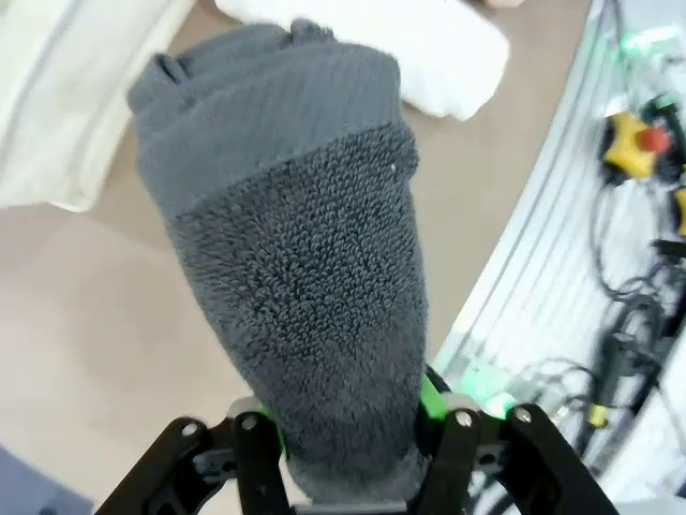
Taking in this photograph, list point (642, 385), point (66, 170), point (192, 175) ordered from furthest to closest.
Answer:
1. point (642, 385)
2. point (66, 170)
3. point (192, 175)

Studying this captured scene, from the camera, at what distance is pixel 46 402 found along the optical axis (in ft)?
0.939

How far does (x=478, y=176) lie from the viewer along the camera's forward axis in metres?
0.315

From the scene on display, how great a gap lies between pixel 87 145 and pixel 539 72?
0.386 meters

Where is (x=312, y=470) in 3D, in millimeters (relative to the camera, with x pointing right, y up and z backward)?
(-10, -66, -112)

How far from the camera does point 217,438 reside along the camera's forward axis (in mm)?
100

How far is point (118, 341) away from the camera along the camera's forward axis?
290 mm

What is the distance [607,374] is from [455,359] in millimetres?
284

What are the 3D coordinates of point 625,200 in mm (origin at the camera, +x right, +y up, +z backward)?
(454, 102, -502)

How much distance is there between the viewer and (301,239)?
82 millimetres

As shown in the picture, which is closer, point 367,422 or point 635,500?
point 367,422

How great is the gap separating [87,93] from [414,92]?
0.217m

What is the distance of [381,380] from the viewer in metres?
0.102

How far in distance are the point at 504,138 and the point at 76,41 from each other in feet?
1.081

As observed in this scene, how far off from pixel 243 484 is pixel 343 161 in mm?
78

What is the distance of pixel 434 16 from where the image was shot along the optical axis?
0.216 metres

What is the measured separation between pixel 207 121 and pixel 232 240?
0.026m

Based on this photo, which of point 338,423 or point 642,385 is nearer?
point 338,423

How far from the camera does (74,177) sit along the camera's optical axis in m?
0.218

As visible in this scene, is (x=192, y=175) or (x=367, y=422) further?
(x=367, y=422)

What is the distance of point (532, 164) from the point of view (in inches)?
12.61

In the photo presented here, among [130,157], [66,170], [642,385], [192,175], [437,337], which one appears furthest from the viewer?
[642,385]

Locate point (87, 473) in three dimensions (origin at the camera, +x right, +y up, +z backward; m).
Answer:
(-0.269, -0.221, -0.303)
